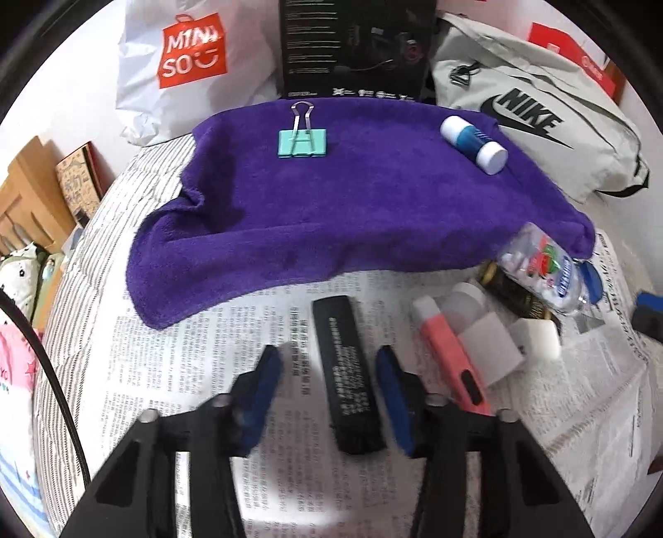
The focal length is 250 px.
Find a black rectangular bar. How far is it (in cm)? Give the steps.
Location: (346, 377)
Edges: (324, 379), (369, 371)
Size in pixels = √((369 - 324)² + (379 - 371)²) = 46 px
Real size ≈ 2.1 cm
Depth = focal length × real size / size in pixels = 250 × 2.1 / 46 = 11.4 cm
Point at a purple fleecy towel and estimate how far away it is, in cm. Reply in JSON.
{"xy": [352, 199], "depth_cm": 17.6}
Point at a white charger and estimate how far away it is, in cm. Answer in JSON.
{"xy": [537, 339], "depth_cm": 9.9}
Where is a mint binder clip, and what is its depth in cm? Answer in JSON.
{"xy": [303, 143], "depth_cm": 20.1}
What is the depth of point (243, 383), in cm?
8.7
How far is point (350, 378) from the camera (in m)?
0.112
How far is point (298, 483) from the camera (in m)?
0.088
